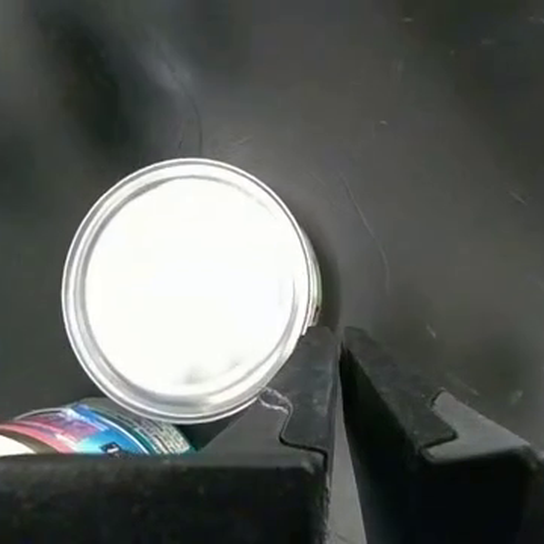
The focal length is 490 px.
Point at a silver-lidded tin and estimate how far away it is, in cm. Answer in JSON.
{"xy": [191, 278], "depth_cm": 15.8}
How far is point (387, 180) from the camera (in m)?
0.186
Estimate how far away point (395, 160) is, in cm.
18.6
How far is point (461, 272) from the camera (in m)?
0.178
